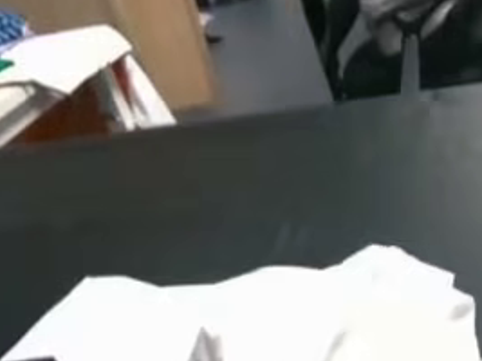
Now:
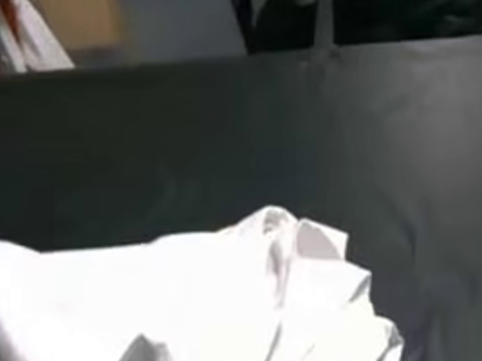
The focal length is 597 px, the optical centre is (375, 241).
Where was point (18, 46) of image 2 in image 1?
[129, 106]
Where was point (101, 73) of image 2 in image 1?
[211, 125]
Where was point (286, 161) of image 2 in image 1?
[395, 203]
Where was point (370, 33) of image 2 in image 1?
[456, 77]
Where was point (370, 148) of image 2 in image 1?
out of view
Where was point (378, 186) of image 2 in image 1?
out of view
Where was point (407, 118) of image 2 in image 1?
out of view
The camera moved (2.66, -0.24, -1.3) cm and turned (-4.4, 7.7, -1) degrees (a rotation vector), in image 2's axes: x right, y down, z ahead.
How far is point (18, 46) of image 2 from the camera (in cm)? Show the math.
Same point in image 1: (129, 106)
Lens distortion: small
Without the rotation = (129, 106) rotated by (4.4, -7.7, 1) degrees = (25, 40)
Disparity in x = 25 - 18 = 7 px, too small to triangulate
Depth ≈ 121.9 cm
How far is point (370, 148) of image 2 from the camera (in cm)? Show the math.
Same point in image 1: out of view, so can't triangulate
Depth ≈ 50.0 cm
